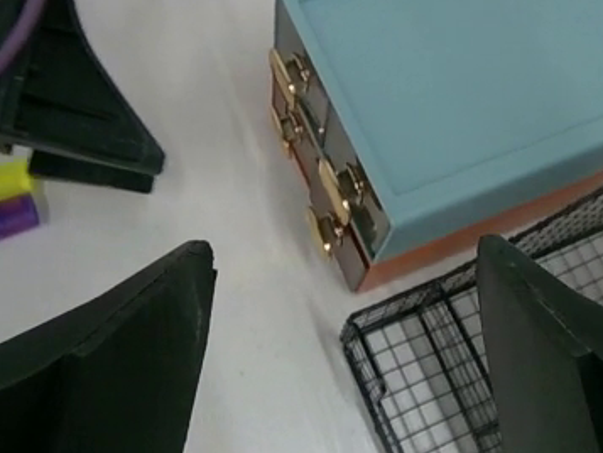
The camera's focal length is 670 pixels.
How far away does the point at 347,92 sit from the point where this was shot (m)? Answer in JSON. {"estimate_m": 0.36}
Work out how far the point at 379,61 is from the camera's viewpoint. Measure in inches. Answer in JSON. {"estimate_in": 15}
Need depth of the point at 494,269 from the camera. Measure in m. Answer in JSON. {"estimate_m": 0.12}
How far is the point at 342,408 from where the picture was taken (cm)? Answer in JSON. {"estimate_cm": 45}
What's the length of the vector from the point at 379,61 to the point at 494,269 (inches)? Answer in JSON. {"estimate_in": 11}
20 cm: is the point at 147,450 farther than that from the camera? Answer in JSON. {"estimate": false}
